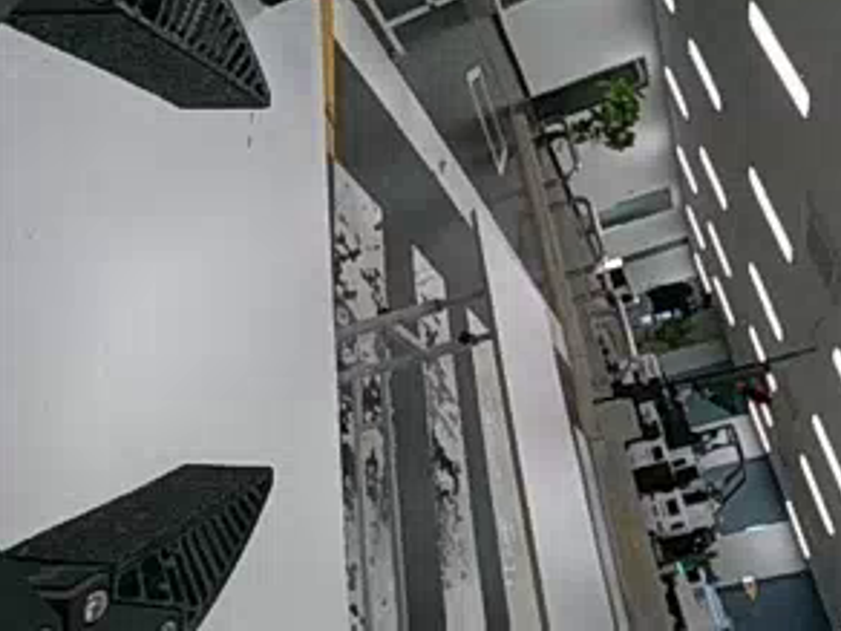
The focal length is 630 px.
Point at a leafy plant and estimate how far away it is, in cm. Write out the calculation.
Position in the image: (606, 128)
Edge pixels: (602, 141), (616, 79)
Size in the image = √((616 − 602)² + (141 − 79)²) = 64 px
Real size ≈ 89.8 cm
Distance = focal length × real size ÷ size in the image = 630 × 89.8 ÷ 64 = 884.0 cm
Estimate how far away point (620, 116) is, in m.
9.126
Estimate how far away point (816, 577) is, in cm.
1121.0
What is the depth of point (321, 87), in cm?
80.9
